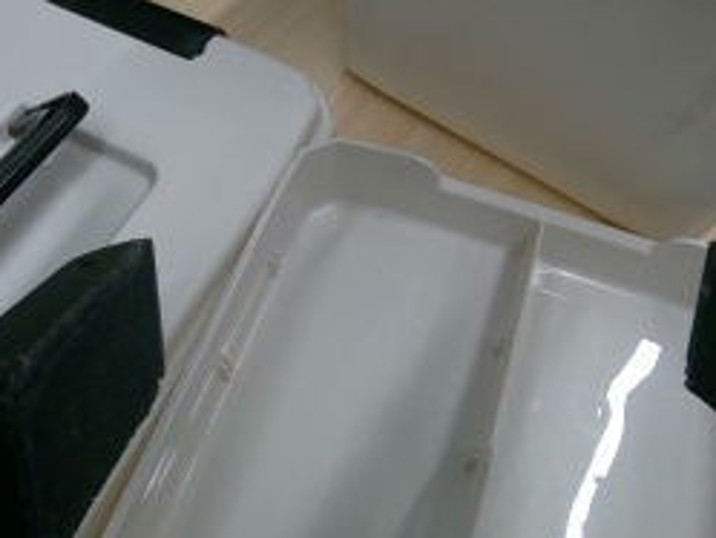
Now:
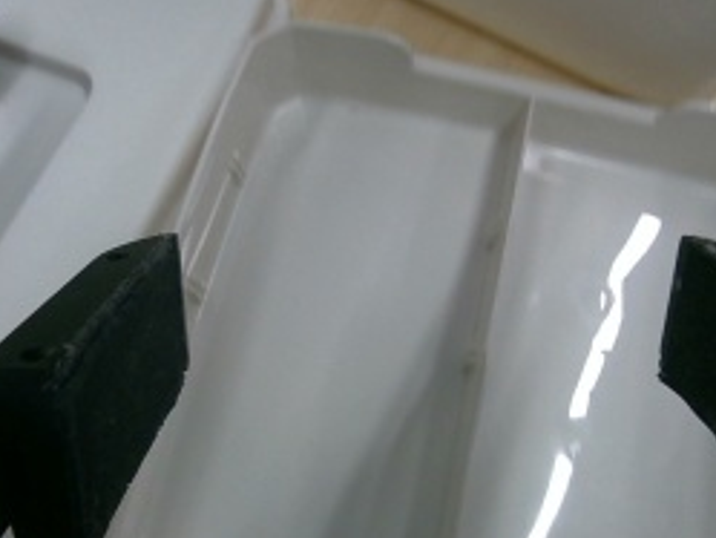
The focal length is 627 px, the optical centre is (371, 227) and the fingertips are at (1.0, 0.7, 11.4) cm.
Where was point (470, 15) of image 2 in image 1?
[490, 145]
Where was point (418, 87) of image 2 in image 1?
[441, 204]
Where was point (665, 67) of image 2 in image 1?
[661, 205]
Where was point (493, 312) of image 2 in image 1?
[498, 413]
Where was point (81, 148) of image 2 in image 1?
[142, 231]
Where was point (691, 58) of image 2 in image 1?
[683, 199]
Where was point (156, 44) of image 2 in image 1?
[217, 148]
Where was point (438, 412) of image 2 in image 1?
[441, 505]
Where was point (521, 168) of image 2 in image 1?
[530, 283]
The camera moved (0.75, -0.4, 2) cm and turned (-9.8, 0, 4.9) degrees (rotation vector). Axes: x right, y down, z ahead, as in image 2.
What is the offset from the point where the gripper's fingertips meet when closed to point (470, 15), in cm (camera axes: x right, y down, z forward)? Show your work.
Match in image 1: (490, 145)
Lens distortion: small
With the camera's turn undone = (490, 145) rotated by (9.8, 0, -4.9) degrees = (482, 22)
Disparity in x = 482 - 470 = 12 px
Pixels from centre = 482 - 371 = 111 px
Depth = (focal length * move right - pixels from centre * move ahead) / disparity = (627 * 0.75 - 111 * 2) / 12 = (470.25 - 222) / 12 = 248.25 / 12 = 20.7 cm
Right of the camera = (x - centre x) * depth / focal length = (470 - 371) * 20.7 / 627 = 3.3 cm
Down from the camera = (y - centre y) * depth / focal length = (15 - 227) * 20.7 / 627 = -7.0 cm
Offset = (right, down, depth) - fingertips = (3.3, -7.0, 20.7) - (1.0, 0.7, 11.4) = (2.3, -7.7, 9.3) cm
Between the fingers? no
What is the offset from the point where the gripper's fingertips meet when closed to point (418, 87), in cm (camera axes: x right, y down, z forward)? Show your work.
Match in image 1: (441, 204)
Lens distortion: small
With the camera's turn undone = (441, 204) rotated by (9.8, 0, -4.9) degrees = (436, 89)
Disparity in x = 436 - 418 = 18 px
Pixels from centre = 436 - 371 = 65 px
Depth = (focal length * move right - pixels from centre * move ahead) / disparity = (627 * 0.75 - 65 * 2) / 18 = (470.25 - 130) / 18 = 340.25 / 18 = 18.9 cm
Right of the camera = (x - centre x) * depth / focal length = (418 - 371) * 18.9 / 627 = 1.4 cm
Down from the camera = (y - centre y) * depth / focal length = (87 - 227) * 18.9 / 627 = -4.2 cm
Offset = (right, down, depth) - fingertips = (1.4, -4.2, 18.9) - (1.0, 0.7, 11.4) = (0.4, -4.9, 7.5) cm
Between the fingers? no
